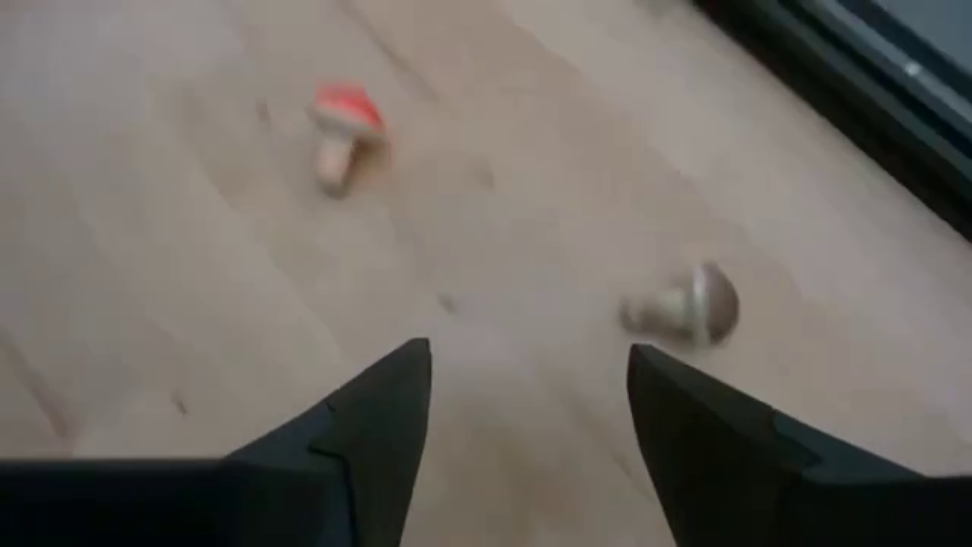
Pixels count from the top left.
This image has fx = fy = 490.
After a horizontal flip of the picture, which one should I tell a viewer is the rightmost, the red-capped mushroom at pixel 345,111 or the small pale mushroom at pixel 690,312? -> the red-capped mushroom
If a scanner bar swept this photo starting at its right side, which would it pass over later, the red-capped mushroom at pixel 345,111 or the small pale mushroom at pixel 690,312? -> the red-capped mushroom
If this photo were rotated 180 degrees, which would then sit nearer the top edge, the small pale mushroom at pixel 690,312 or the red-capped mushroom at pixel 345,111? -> the small pale mushroom
